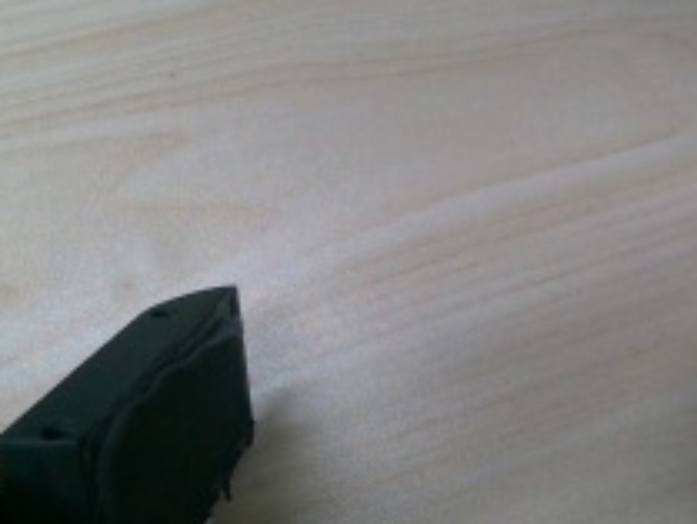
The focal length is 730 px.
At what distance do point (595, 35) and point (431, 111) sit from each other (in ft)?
0.12

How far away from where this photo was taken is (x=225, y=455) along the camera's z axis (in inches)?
3.37

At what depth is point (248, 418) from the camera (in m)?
0.10

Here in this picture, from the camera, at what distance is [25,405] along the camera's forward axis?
112 mm

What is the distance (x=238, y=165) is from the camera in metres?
0.13

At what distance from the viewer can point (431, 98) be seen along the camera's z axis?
0.438ft

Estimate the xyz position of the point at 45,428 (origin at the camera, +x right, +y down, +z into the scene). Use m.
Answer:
(-0.025, 0.014, 0.065)

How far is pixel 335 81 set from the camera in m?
0.14

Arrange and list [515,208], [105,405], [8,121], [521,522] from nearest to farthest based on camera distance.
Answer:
[105,405] → [521,522] → [515,208] → [8,121]

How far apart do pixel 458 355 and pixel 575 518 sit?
0.03 m

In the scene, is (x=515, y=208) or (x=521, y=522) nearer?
(x=521, y=522)

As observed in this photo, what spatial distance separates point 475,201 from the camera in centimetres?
12.0

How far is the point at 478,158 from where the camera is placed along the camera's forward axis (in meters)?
0.12

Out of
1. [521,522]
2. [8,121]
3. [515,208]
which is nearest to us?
[521,522]

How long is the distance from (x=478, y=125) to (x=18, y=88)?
0.09 metres

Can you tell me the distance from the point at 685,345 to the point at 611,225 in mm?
23

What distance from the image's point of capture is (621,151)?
0.12 metres

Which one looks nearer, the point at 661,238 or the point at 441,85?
the point at 661,238

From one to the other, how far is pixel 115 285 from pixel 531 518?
0.07 m

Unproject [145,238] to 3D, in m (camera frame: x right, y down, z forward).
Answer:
(-0.032, -0.004, 0.125)

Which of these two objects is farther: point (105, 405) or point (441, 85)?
point (441, 85)

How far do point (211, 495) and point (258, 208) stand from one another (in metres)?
0.06

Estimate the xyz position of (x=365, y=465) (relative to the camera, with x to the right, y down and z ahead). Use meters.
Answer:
(0.003, 0.028, 0.100)
